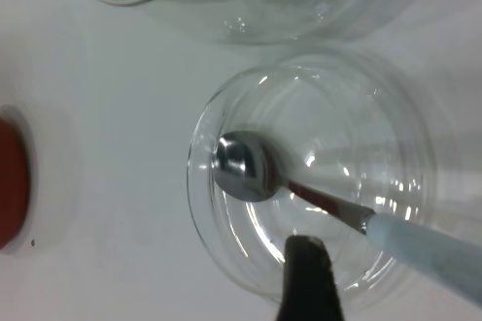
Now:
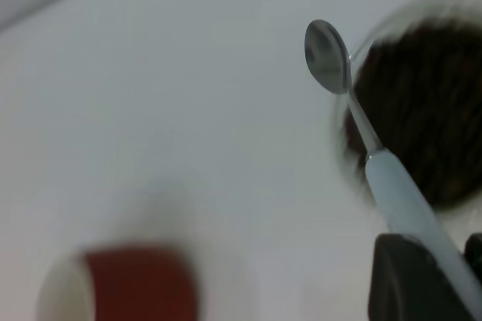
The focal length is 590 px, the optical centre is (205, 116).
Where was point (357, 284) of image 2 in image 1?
[168, 134]
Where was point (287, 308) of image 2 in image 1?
[104, 171]
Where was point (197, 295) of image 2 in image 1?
[27, 165]
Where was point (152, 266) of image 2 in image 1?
out of view
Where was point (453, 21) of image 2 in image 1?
out of view
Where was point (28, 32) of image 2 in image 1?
out of view
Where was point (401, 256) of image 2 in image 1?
on the gripper
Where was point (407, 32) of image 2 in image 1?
out of view
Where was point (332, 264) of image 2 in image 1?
[147, 112]
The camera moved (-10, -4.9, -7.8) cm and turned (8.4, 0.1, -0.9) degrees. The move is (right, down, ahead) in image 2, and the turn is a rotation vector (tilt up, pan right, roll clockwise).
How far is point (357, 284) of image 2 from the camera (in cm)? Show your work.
Same point in image 1: (168, 134)
Lens distortion: small
With the camera's turn undone = (168, 134) rotated by (-8.4, -0.1, 0.9) degrees = (165, 221)
Shift in x = 165 - 357 = -192 px
Pixels from centre = 165 - 205 = -40 px
Depth = (focal length * move right - pixels from centre * move ahead) / shift = (590 * (-10) - (-40) * (-7.8)) / (-192) = (-5900 - 312) / (-192) = -6212 / (-192) = 32.4 cm
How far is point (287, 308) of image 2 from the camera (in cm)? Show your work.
Same point in image 1: (104, 171)
Lens distortion: small
With the camera's turn undone = (104, 171) rotated by (-8.4, -0.1, 0.9) degrees = (99, 258)
Shift in x = 99 - 287 = -188 px
Pixels from centre = 99 - 205 = -106 px
Depth = (focal length * move right - pixels from centre * move ahead) / shift = (590 * (-10) - (-106) * (-7.8)) / (-188) = (-5900 - 826.8) / (-188) = -6726.8 / (-188) = 35.8 cm
